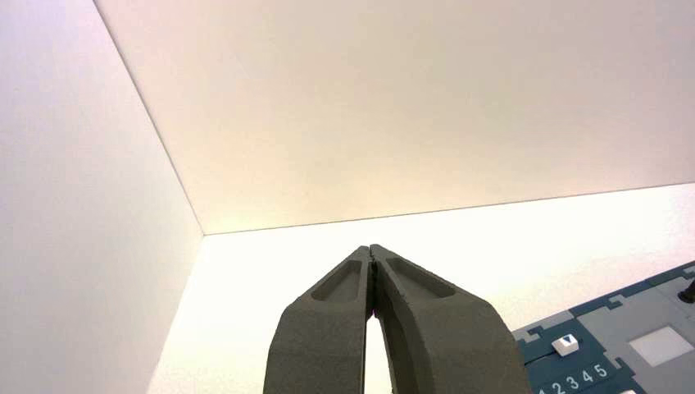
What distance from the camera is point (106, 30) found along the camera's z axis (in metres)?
0.42

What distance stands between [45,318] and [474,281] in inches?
18.76

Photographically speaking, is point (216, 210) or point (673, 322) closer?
point (673, 322)

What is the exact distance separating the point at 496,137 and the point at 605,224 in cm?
21.9

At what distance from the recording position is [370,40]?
0.44 metres

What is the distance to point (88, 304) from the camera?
360mm

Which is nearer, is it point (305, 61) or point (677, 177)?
point (305, 61)

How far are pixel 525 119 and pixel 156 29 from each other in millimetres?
508

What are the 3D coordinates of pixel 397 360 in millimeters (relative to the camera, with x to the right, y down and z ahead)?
(15, 49, 106)

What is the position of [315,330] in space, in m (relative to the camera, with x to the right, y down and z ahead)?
(-0.007, 0.028, 0.075)

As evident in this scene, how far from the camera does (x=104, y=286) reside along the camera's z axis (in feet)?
1.26

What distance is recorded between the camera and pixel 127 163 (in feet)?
1.45

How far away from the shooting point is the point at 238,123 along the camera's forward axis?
1.652 feet

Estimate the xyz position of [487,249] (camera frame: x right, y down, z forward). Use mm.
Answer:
(210, 76, 529)

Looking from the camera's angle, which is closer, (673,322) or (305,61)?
(673,322)

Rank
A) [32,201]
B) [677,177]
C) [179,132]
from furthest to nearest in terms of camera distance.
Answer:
[677,177] > [179,132] > [32,201]

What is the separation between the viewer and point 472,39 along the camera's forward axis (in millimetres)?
446

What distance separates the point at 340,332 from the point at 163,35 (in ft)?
1.58

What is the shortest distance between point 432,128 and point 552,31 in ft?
0.62

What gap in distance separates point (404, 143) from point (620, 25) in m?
0.30

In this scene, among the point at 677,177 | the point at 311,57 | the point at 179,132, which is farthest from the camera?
the point at 677,177

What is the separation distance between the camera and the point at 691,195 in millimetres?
573

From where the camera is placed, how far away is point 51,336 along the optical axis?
0.32 m
